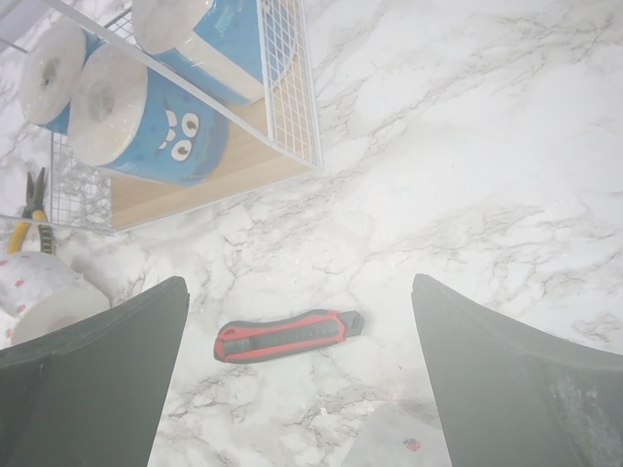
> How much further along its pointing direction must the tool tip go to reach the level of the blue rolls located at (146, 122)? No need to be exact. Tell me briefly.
Still 19 centimetres.
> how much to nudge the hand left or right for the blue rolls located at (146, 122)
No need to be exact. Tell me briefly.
Just about 13 centimetres to the left.
